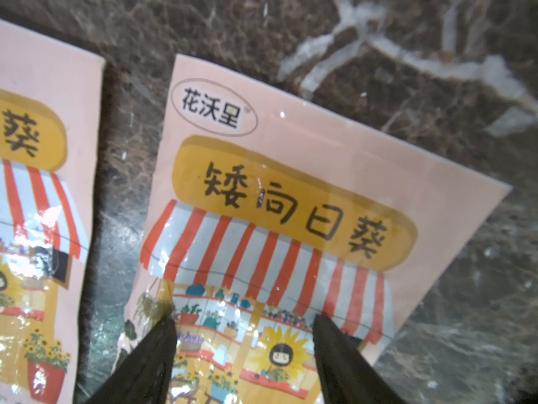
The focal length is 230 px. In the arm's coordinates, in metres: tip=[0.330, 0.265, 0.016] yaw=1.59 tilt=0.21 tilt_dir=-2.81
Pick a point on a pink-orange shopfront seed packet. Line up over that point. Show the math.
Pink-orange shopfront seed packet: pixel (305, 216)
Going straight down, the gripper lands at: (244, 329)
Gap right in the picture ~ 0.021 m
Gap up in the picture ~ 0.048 m
Picture right, in the arm's axes = (cos(yaw), sin(yaw)) = (cos(1.59), sin(1.59)) = (-0.019, 1.000)
Picture up, in the arm's axes = (-sin(yaw), cos(yaw)) = (-1.000, -0.019)
Move = gap right * picture right + gap up * picture up = 0.021 * (-0.019, 1.000) + 0.048 * (-1.000, -0.019) = (-0.048, 0.020) m
New position = tip + move = (0.330, 0.265) + (-0.048, 0.020) = (0.282, 0.285) m
Distance to move = sqrt((-0.048)**2 + 0.020**2) = 0.052 m
Lined up before moving (within 0.02 m)? 0.052 >= 0.02, so no
